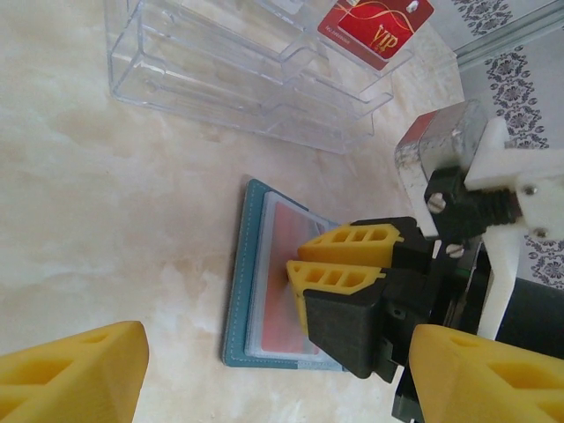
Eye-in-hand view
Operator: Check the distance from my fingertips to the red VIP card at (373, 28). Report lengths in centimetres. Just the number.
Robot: 22.4
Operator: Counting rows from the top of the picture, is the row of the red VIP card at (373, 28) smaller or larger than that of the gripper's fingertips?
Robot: smaller
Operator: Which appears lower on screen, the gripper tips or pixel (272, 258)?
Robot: the gripper tips
